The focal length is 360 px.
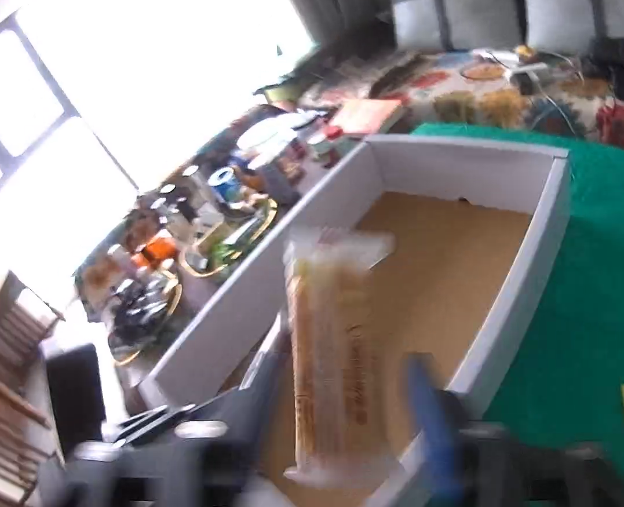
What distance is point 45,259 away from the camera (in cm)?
181.7

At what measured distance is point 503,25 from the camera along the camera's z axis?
0.963m

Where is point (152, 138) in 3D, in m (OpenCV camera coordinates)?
(-0.985, -0.708, 1.960)

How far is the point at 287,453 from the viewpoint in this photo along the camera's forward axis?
0.339 metres

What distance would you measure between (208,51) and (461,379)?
204.5 cm

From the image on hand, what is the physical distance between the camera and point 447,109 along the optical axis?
911mm

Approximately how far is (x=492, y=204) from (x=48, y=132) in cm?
239.0

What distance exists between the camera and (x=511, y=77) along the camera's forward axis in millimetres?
765

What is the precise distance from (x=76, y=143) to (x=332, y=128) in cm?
186.3

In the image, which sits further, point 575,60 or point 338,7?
point 338,7

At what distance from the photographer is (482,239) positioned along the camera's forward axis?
1.381ft

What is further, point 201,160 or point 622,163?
point 201,160

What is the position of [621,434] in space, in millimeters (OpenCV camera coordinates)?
(263, 154, 189)

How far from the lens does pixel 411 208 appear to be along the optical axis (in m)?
0.523

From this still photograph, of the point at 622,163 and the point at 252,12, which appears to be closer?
the point at 622,163

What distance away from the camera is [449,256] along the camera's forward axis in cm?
42.8

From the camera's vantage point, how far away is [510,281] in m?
0.256

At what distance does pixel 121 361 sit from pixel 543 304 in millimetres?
743

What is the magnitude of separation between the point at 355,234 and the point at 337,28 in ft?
4.819

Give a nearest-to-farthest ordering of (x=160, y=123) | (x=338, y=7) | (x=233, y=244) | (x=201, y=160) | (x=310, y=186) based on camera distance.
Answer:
(x=233, y=244) < (x=310, y=186) < (x=201, y=160) < (x=338, y=7) < (x=160, y=123)

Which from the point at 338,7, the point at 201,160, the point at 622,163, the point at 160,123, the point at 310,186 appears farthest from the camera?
the point at 160,123

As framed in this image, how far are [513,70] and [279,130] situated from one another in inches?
25.95

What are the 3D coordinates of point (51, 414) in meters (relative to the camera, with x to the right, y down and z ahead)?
(-0.135, 0.079, 0.133)
